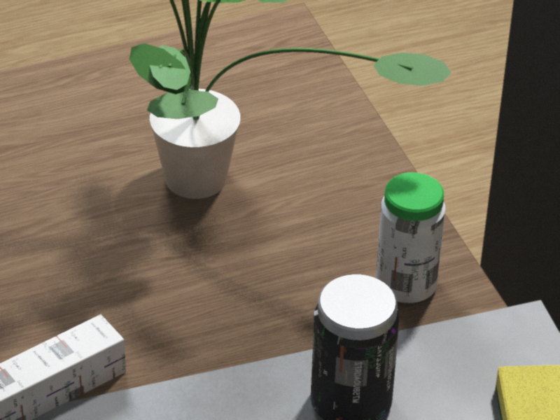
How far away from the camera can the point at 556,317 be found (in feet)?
8.064

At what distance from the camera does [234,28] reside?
2174 millimetres

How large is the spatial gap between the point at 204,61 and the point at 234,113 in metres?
0.207

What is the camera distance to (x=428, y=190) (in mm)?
1793

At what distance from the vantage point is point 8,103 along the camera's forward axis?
6.788ft

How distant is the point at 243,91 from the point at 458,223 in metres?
0.881

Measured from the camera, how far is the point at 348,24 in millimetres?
3260

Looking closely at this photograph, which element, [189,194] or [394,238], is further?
[189,194]

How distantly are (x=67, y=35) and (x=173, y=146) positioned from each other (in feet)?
4.468

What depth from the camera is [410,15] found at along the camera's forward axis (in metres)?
3.283

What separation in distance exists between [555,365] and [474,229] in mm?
1137

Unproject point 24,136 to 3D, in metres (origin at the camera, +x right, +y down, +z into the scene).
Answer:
(-0.269, -0.078, 2.030)

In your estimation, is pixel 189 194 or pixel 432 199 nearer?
pixel 432 199

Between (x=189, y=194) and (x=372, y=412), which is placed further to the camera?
(x=189, y=194)

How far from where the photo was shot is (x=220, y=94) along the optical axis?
1.958 m

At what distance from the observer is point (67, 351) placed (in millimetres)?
1743

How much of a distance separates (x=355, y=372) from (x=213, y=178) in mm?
344

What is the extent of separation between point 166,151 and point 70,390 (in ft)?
0.952

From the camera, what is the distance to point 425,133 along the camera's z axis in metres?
3.055

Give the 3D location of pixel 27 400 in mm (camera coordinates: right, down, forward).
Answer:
(-225, 170, 1720)

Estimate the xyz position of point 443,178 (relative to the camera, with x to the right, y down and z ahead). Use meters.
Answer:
(0.253, -0.049, 2.978)
